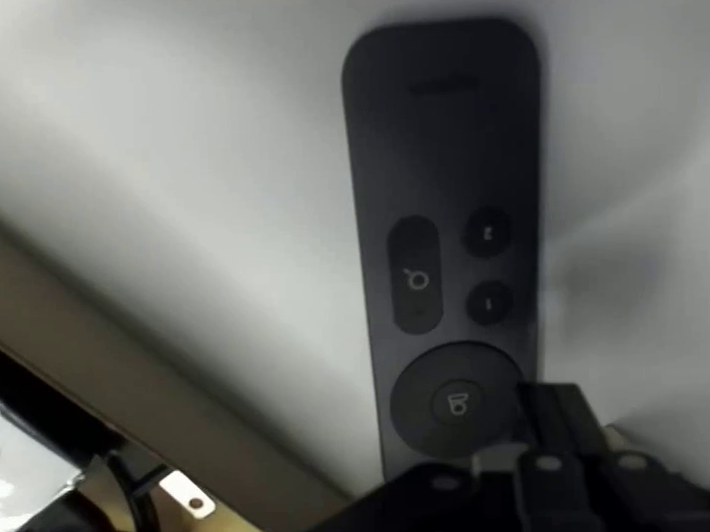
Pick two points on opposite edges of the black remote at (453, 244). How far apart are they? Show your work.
Real span ≈ 4.6 cm
Edges: (361, 254), (539, 236)
Span in pixels = sqrt((539 - 361)^2 + (254 - 236)^2) = 179 px
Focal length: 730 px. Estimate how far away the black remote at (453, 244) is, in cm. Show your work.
Distance = focal length * real span / span in pixels = 730 * 4.6 / 179 = 18.8 cm
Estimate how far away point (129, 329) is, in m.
0.188
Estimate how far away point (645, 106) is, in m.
0.181
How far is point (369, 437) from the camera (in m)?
0.215
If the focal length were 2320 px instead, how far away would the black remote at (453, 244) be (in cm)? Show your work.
Distance = focal length * real span / span in pixels = 2320 * 4.6 / 179 = 59.6 cm
